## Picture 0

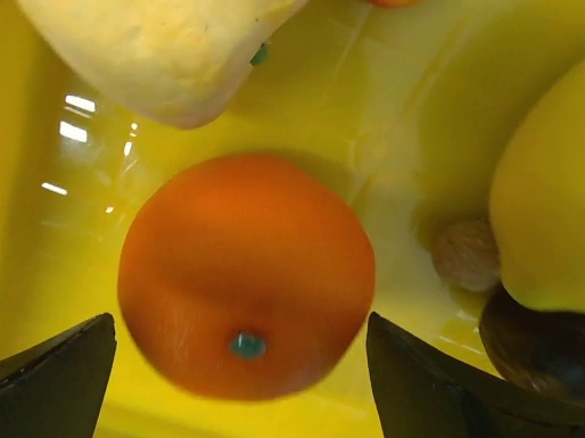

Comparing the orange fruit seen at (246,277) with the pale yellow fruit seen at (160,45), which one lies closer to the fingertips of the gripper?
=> the orange fruit
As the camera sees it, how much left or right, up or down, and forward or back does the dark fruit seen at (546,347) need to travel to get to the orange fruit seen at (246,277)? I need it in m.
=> left: 0.098m; up: 0.024m; back: 0.037m
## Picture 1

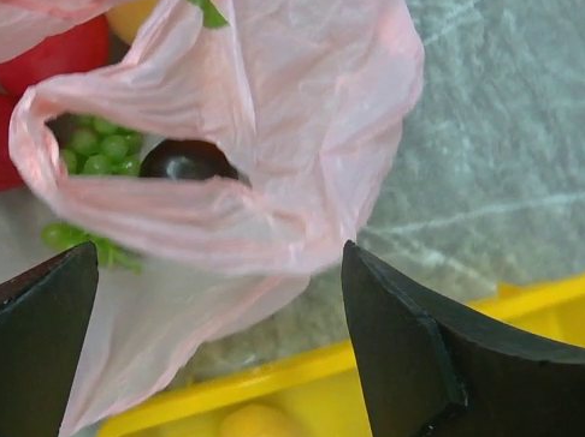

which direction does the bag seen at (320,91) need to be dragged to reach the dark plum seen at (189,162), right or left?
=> left
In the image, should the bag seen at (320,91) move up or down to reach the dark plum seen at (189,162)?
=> down
